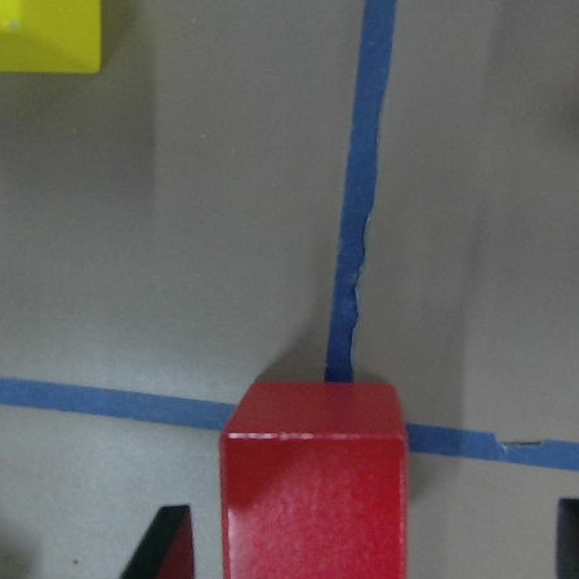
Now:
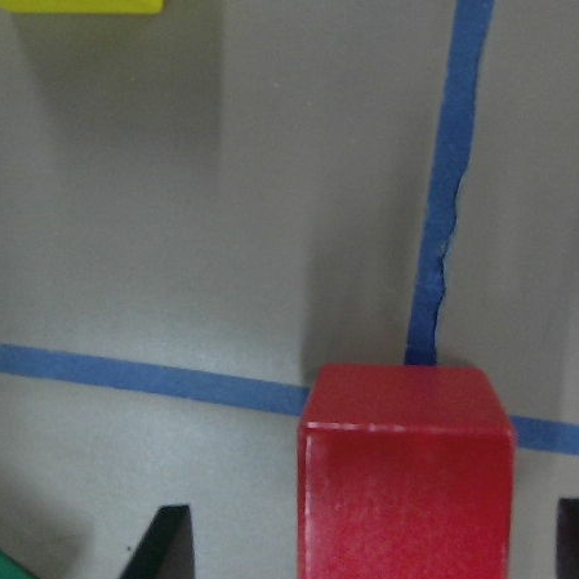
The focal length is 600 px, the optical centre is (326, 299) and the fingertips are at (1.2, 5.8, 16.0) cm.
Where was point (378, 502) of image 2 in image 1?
[292, 502]
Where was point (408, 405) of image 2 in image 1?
[319, 416]
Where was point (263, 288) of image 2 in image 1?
[196, 316]
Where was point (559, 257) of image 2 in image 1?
[454, 284]
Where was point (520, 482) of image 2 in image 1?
[431, 483]
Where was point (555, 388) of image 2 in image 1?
[457, 400]
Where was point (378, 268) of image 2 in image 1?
[298, 297]
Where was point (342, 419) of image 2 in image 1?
[259, 429]
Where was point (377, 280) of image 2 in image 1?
[297, 307]
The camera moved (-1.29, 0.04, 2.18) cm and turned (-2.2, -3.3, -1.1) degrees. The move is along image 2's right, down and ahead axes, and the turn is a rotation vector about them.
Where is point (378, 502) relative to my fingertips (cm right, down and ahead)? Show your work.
In image 1: (292, 502)
Lens distortion: small
Corrected for the turn = (292, 502) rotated by (2.2, 3.3, 1.1) degrees = (323, 476)
Parallax in x = 323 - 378 = -55 px
Pixels from centre = 323 - 326 = -3 px
Depth = (focal length · move right - pixels from centre · move ahead) / parallax = (600 · (-1.29) - (-3) · 2.18) / (-55) = (-774 - (-6.54)) / (-55) = -767.46 / (-55) = 14.0 cm
Right of the camera = (x - centre x) · depth / focal length = (378 - 326) · 14.0 / 600 = 1.2 cm
Down from the camera = (y - centre y) · depth / focal length = (502 - 299) · 14.0 / 600 = 4.7 cm
From the fingertips = (right, down, depth) - fingertips = (1.2, 4.7, 14.0) - (1.2, 5.8, 16.0) = (0.0, -1.1, -2.0) cm
Would the fingertips close on that exact spot? maybe
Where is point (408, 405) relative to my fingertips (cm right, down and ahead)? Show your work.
In image 1: (319, 416)
Lens distortion: small
Corrected for the turn = (319, 416) rotated by (2.2, 3.3, 1.1) degrees = (351, 393)
Parallax in x = 351 - 408 = -57 px
Pixels from centre = 351 - 326 = 25 px
Depth = (focal length · move right - pixels from centre · move ahead) / parallax = (600 · (-1.29) - 25 · 2.18) / (-57) = (-774 - 54.5) / (-57) = -828.5 / (-57) = 14.5 cm
Right of the camera = (x - centre x) · depth / focal length = (408 - 326) · 14.5 / 600 = 2.0 cm
Down from the camera = (y - centre y) · depth / focal length = (405 - 299) · 14.5 / 600 = 2.6 cm
From the fingertips = (right, down, depth) - fingertips = (2.0, 2.6, 14.5) - (1.2, 5.8, 16.0) = (0.8, -3.2, -1.5) cm
Would the fingertips close on that exact spot? no
